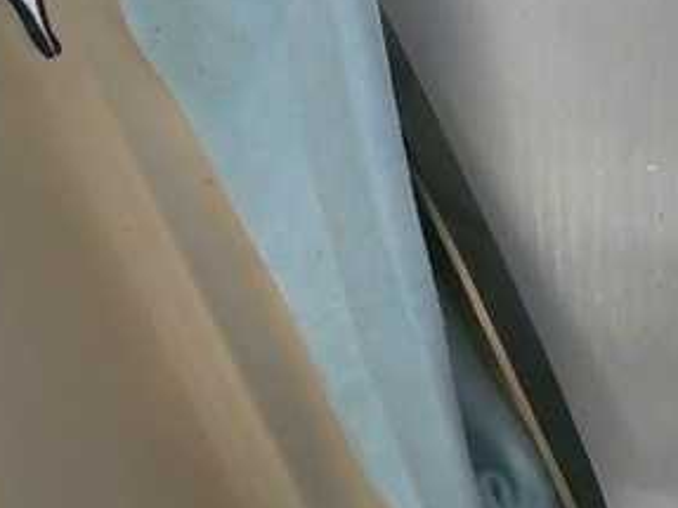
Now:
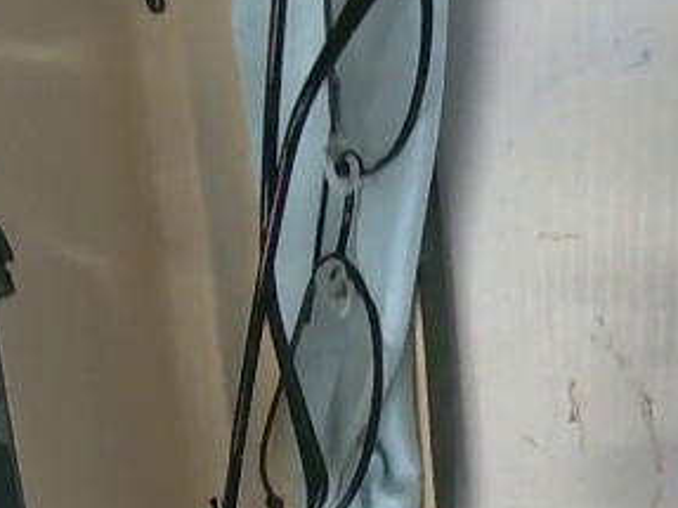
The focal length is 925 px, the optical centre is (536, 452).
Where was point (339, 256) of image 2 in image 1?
moved
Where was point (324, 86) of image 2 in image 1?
moved
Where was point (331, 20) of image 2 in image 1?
moved
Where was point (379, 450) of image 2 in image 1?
moved
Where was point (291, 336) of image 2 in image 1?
moved
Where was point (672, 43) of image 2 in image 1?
out of view
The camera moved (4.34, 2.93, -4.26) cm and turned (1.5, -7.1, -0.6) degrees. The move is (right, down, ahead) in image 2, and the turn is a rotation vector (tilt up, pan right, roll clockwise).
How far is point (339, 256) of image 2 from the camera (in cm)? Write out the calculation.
Same point in image 1: it moved, so can't triangulate
Depth ≈ 19.6 cm
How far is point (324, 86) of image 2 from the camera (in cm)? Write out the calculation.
Same point in image 1: it moved, so can't triangulate
Depth ≈ 18.9 cm
